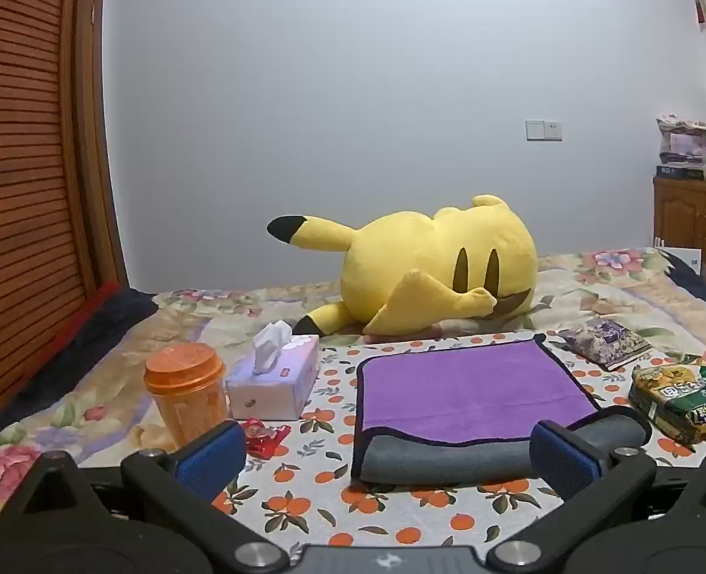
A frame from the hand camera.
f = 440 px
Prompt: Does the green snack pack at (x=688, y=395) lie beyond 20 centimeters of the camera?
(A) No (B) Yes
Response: (B) Yes

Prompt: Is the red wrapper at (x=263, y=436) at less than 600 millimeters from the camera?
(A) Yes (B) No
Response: (A) Yes

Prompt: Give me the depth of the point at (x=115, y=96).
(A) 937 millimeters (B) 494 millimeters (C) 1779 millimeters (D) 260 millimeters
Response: (C) 1779 millimeters

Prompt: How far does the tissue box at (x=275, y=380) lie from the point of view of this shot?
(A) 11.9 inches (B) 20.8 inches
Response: (B) 20.8 inches

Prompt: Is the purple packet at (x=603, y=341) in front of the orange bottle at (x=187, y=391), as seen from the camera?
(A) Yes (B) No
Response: (B) No

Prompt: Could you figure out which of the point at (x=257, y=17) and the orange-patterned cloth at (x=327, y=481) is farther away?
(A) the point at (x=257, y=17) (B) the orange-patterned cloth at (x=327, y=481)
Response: (A) the point at (x=257, y=17)

